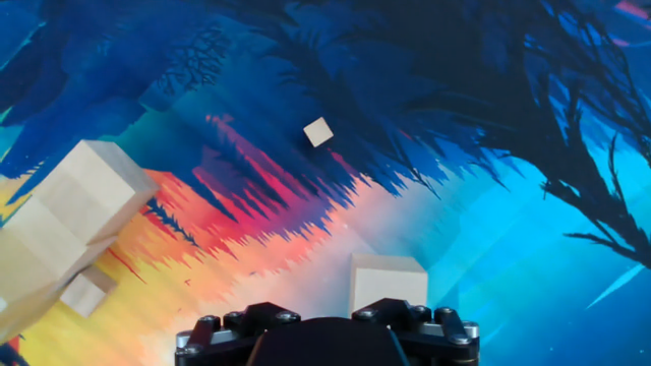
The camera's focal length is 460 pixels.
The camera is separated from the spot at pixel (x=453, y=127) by 0.43 m.
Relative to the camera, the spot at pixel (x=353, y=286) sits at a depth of 0.39 m.
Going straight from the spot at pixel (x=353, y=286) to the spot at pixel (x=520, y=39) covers 0.27 m.
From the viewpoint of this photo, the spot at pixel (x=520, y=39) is 0.42 m away.
